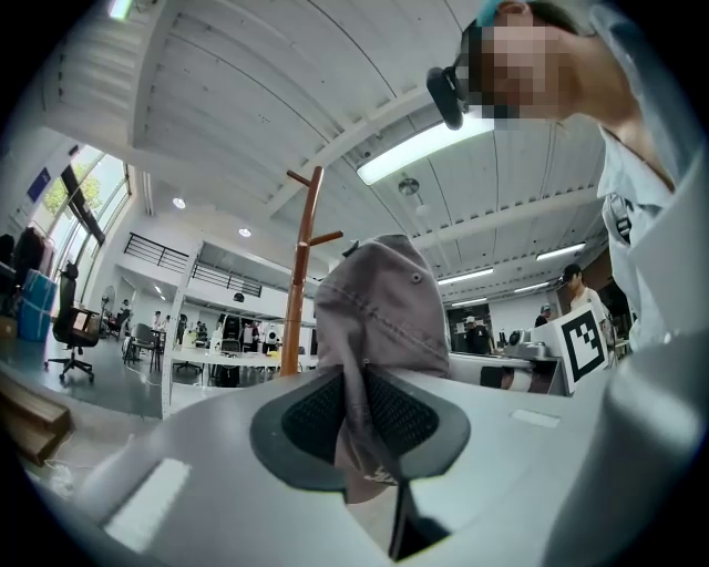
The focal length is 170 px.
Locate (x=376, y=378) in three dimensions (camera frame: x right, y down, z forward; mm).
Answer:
(13, 58, 92)

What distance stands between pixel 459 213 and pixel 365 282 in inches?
104.17

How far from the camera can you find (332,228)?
2.554 meters

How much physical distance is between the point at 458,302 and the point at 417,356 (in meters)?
5.001

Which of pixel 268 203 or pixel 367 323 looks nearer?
pixel 367 323

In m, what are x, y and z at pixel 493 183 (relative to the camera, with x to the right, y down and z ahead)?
(1.691, -1.202, 1.515)

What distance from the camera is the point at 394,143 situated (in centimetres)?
103.8

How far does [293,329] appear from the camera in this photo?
0.994 ft

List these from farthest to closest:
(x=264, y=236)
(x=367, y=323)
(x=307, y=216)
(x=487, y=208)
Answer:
(x=264, y=236) → (x=487, y=208) → (x=307, y=216) → (x=367, y=323)

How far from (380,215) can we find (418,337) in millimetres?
2379

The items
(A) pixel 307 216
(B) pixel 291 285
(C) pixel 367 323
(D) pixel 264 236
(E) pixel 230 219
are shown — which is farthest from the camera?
(D) pixel 264 236

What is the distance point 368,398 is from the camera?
0.098 meters

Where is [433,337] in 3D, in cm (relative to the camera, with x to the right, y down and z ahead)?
(5.7, 4.0, 11.1)

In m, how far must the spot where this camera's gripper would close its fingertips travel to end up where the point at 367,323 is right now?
0.024

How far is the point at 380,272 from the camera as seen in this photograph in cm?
12.2

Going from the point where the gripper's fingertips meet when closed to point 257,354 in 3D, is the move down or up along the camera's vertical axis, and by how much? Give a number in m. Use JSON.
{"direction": "down", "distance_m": 0.687}

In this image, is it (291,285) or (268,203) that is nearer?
(291,285)

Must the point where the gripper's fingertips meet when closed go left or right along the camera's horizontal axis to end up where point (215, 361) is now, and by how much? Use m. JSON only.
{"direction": "left", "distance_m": 0.950}

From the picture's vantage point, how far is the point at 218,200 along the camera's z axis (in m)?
1.821

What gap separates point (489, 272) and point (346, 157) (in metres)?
3.290

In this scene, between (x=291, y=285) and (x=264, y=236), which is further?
(x=264, y=236)

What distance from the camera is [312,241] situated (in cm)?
39.7

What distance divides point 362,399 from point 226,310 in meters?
1.881

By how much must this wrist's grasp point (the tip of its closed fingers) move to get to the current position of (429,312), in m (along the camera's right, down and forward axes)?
(0.046, -0.031, 0.004)

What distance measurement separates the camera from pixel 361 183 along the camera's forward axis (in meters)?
1.760

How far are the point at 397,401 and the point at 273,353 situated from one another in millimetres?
1938

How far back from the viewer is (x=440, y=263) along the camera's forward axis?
3.372 meters
